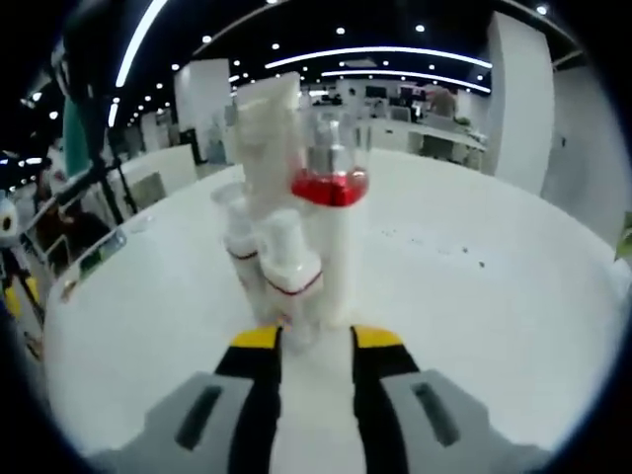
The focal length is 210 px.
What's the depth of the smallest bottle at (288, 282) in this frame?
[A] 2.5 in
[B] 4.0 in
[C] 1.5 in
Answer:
B
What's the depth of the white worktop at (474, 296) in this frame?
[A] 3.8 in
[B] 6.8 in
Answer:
B
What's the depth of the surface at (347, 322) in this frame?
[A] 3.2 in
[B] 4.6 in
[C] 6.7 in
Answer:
C
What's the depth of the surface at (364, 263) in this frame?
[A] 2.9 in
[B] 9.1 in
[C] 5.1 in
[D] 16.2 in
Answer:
B
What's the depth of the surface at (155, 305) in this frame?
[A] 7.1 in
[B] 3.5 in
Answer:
A
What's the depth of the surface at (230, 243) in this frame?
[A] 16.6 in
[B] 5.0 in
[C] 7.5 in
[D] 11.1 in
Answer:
B
